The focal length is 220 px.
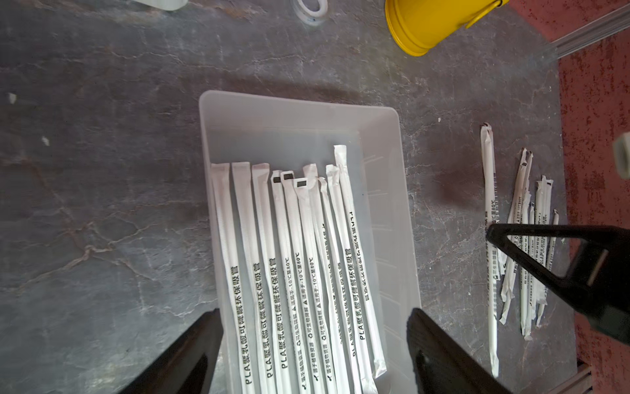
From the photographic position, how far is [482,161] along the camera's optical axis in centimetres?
37.6

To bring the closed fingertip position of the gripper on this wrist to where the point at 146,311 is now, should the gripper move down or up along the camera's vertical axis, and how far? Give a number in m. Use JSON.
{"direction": "down", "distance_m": 0.030}

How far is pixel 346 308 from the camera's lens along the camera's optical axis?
0.233m

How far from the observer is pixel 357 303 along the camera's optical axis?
240mm

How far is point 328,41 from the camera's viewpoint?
255mm

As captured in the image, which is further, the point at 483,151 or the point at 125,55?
the point at 483,151

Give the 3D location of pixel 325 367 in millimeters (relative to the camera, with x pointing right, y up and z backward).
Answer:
(13, -158, -216)

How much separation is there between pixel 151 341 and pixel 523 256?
1.068ft

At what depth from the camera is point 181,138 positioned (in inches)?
7.21

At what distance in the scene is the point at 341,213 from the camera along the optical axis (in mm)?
239

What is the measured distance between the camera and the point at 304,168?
0.740ft

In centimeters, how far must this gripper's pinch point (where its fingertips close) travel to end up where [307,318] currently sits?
13.3

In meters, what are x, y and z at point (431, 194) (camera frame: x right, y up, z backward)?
(0.170, 0.001, -0.314)

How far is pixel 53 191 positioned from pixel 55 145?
0.030 meters

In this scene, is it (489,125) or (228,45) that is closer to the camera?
(228,45)

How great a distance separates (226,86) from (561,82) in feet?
2.649

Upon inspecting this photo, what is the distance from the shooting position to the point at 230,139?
7.79 inches

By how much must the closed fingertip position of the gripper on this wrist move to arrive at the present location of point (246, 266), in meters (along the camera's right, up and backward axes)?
(-0.058, -0.008, -0.098)

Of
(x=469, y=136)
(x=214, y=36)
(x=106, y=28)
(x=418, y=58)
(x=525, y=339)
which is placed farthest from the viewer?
(x=525, y=339)

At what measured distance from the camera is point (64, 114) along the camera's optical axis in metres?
0.153

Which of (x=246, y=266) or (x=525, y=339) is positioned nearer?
(x=246, y=266)

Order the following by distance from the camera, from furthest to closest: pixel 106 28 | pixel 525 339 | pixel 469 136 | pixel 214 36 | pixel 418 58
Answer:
1. pixel 525 339
2. pixel 469 136
3. pixel 418 58
4. pixel 214 36
5. pixel 106 28

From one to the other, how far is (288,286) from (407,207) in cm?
13.0

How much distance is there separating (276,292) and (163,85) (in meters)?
0.190

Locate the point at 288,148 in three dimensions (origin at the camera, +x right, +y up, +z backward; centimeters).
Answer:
(-2.3, 4.3, -22.0)

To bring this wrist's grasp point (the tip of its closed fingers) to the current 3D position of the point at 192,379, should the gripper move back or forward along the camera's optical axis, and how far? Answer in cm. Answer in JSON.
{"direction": "back", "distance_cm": 1.8}

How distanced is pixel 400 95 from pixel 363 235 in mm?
188
